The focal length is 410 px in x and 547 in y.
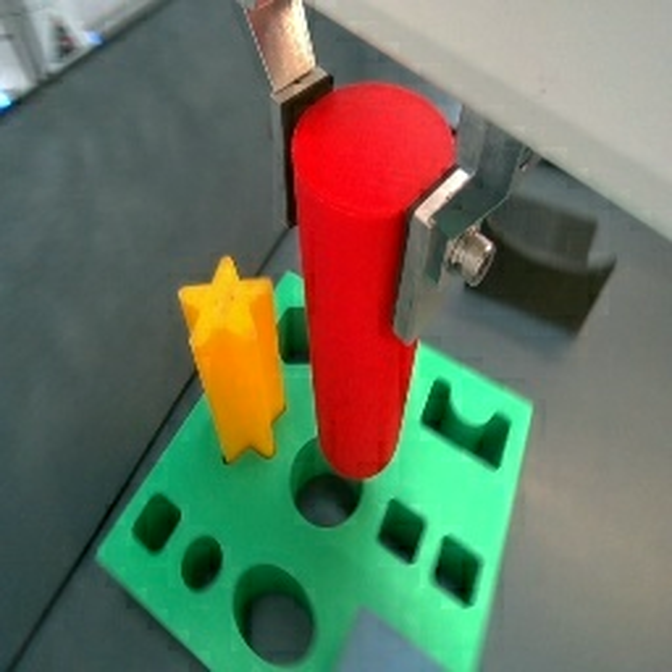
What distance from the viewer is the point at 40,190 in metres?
0.317

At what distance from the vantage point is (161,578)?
0.846 feet

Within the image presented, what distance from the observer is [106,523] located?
0.324 meters

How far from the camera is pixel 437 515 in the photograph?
10.96 inches

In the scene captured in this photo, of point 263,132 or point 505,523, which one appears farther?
point 263,132

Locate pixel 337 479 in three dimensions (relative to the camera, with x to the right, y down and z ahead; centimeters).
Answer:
(0.8, 8.7, 33.9)

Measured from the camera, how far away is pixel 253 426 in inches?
11.01

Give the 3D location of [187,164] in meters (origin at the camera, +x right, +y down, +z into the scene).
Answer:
(-0.139, -0.130, 0.405)

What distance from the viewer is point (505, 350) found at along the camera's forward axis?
16.13 inches

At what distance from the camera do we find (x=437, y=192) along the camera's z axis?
108 millimetres

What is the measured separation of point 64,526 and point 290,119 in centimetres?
29.5

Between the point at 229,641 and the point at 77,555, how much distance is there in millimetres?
147

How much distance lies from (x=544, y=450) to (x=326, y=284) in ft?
0.995

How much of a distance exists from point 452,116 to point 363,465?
1.630 ft

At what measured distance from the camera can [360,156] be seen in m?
0.121

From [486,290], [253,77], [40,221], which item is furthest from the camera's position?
[253,77]

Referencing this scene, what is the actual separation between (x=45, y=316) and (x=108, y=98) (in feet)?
0.514

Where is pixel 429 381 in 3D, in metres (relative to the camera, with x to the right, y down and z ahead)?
(0.081, 0.026, 0.330)

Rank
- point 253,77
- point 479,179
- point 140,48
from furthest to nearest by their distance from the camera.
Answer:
point 253,77 > point 140,48 > point 479,179

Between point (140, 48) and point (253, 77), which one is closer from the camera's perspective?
point (140, 48)

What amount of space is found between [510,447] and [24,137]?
1.342 feet

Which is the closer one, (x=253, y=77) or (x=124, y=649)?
(x=124, y=649)

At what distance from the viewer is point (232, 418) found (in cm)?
26.9
